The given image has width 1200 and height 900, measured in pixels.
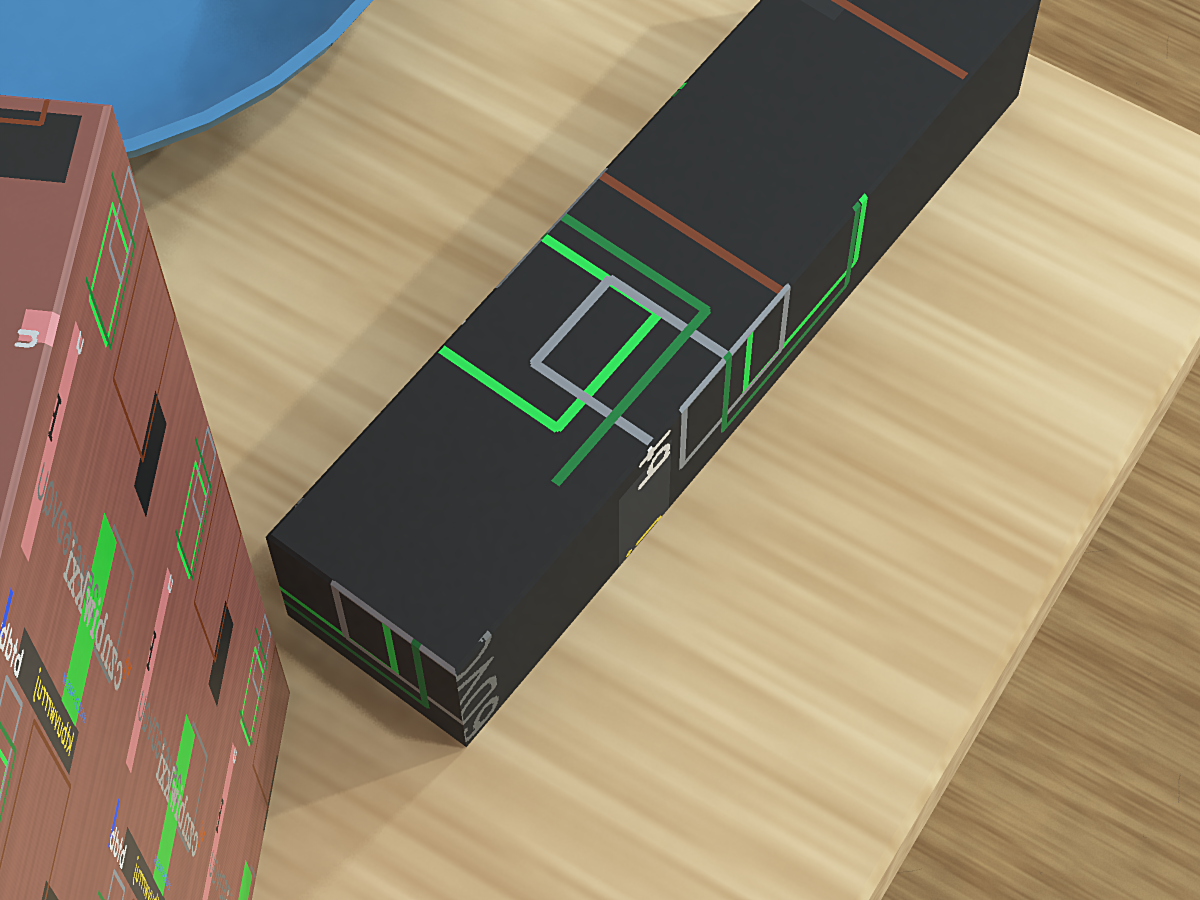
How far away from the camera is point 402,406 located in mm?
486

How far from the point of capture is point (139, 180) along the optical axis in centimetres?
55.5

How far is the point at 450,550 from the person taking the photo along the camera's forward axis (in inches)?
18.59

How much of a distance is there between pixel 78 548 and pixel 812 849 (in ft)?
0.653

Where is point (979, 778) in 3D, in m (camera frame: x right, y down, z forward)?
(0.218, 0.189, 1.468)

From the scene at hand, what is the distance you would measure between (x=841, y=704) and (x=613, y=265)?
97 millimetres

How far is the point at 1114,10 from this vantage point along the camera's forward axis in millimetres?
1720

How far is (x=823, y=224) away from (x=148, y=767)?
19.0 cm

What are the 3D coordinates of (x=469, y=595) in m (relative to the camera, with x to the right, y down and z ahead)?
(-0.024, 0.027, 0.468)

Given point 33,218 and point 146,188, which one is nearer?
point 33,218

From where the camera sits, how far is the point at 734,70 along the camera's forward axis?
52.2 cm

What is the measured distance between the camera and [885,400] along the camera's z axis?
1.736ft

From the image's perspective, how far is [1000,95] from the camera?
0.550 metres

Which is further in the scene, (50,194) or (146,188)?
(146,188)

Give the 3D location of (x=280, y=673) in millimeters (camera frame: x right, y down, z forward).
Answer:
(-61, 43, 486)

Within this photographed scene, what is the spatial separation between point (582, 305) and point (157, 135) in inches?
3.64

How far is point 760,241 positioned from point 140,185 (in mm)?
142

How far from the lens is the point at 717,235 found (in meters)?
0.504

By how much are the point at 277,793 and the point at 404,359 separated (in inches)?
3.86

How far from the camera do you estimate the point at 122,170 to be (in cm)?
33.2

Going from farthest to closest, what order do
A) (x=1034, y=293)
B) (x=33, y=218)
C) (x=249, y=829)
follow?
(x=1034, y=293) > (x=249, y=829) > (x=33, y=218)

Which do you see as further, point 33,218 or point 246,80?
point 246,80

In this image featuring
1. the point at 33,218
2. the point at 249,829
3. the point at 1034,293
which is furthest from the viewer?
the point at 1034,293
